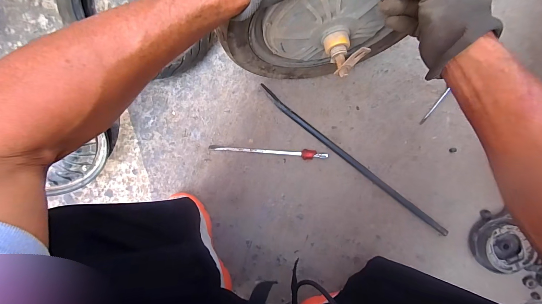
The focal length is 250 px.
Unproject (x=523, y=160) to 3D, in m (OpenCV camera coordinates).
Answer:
(0.233, 0.008, 0.232)

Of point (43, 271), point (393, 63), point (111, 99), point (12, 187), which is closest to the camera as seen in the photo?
point (12, 187)

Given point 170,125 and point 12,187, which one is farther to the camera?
point 170,125

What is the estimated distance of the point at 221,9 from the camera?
0.230 m

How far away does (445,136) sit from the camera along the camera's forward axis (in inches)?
22.53

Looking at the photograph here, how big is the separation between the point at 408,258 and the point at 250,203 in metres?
0.398

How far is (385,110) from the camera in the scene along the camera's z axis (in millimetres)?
577

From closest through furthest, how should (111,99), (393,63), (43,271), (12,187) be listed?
(12,187), (111,99), (43,271), (393,63)

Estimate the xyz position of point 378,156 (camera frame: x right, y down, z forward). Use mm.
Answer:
(250, 12, 587)

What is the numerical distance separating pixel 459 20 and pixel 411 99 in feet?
1.196

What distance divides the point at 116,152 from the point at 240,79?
34.7cm

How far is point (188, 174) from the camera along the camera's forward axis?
0.605m

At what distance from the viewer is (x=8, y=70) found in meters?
0.177

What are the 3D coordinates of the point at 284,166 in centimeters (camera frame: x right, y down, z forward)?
(3.1, 3.3, 59.3)

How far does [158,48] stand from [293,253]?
535 mm

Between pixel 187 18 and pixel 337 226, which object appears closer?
pixel 187 18

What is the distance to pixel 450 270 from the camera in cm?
60.2

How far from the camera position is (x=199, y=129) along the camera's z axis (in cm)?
59.7

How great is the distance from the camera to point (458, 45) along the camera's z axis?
24.4 centimetres

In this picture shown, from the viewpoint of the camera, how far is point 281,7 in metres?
0.341

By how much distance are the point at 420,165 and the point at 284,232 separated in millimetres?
357

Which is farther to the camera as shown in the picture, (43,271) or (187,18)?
(43,271)

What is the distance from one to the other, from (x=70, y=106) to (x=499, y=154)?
0.388 metres
